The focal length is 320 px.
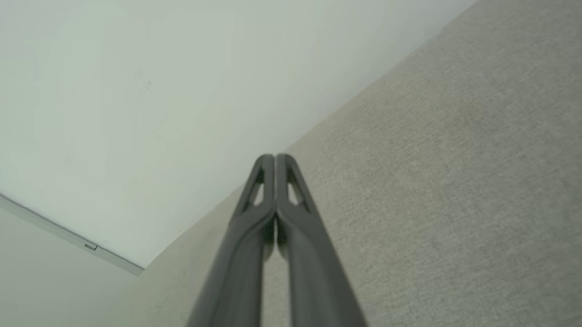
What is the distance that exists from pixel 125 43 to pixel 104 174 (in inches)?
15.77

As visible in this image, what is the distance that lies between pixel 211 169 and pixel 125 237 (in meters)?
0.46

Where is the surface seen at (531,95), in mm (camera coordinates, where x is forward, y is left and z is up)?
(240, -178, 50)

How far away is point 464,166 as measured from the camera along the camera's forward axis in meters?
0.24

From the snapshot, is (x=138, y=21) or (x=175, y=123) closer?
(x=138, y=21)

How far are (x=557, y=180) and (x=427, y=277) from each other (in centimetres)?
9.7

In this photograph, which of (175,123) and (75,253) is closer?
(175,123)

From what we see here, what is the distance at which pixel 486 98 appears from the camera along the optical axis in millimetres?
270

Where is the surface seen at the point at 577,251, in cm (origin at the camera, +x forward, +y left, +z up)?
(17.0, -14.8, -4.6)

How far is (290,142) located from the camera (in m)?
0.74

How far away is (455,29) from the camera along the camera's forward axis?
1.247 ft

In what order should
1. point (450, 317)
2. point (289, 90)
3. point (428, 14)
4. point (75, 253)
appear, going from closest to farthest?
point (450, 317)
point (428, 14)
point (289, 90)
point (75, 253)

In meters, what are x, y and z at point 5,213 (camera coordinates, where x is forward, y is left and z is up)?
(0.930, 0.891, -0.158)

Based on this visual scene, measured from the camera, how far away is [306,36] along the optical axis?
1.956 ft

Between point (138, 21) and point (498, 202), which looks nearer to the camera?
point (498, 202)

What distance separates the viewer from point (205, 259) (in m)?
0.49

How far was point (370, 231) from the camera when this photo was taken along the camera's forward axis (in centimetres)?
27.4

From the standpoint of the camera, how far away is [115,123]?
0.75m

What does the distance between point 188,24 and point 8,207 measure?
88.2cm

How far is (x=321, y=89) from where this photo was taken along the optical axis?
2.169 feet

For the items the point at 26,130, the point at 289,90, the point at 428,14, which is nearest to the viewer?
the point at 428,14

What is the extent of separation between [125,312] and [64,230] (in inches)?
22.12

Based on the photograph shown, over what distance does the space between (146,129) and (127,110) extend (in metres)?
0.06
